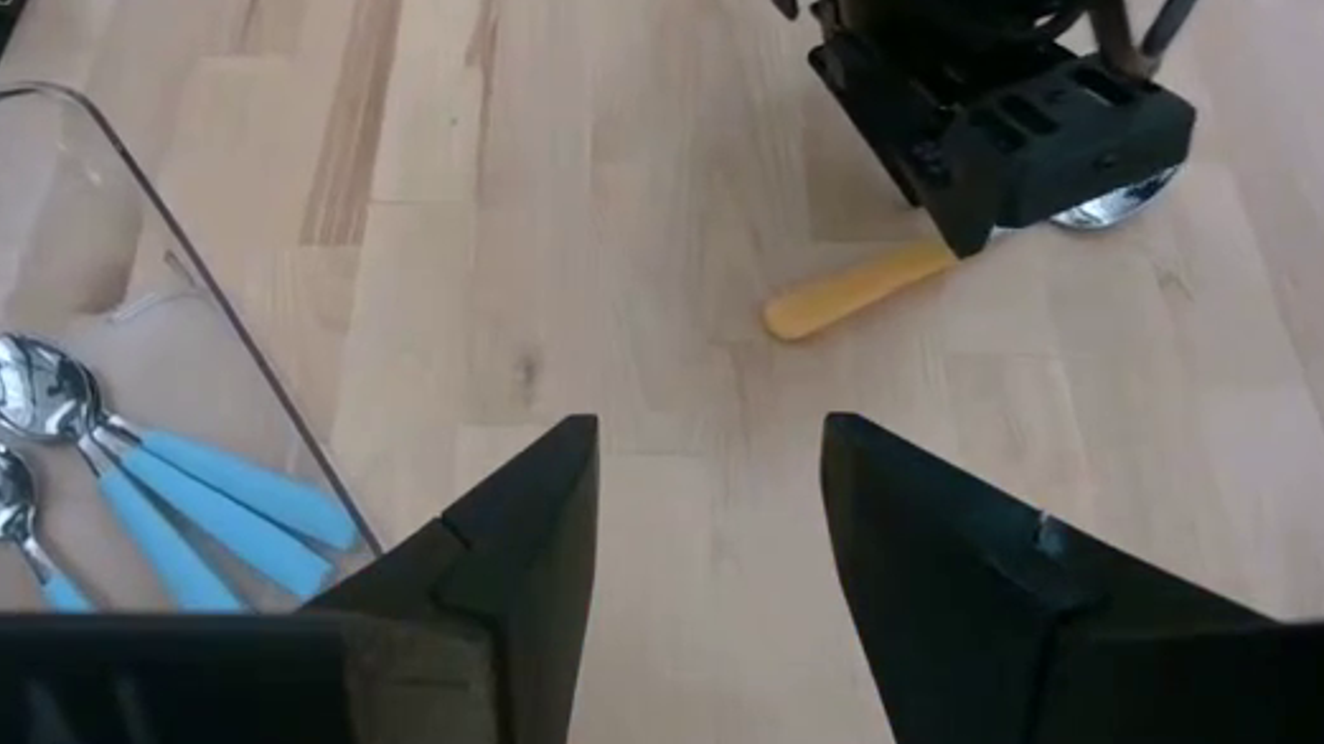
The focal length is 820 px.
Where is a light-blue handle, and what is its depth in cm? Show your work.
Position in the image: (283, 498)
Opposite edges: (144, 437), (357, 532)
Size in the image = √((357 − 144)² + (532 − 437)²) = 233 px
Actual size ≈ 8.7 cm
Depth = focal length × actual size / size in the image = 820 × 8.7 / 233 = 30.6 cm
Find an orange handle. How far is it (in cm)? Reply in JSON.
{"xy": [824, 300], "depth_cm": 32.8}
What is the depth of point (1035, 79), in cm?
23.1
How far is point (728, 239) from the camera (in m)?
0.343
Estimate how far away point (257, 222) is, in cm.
34.4
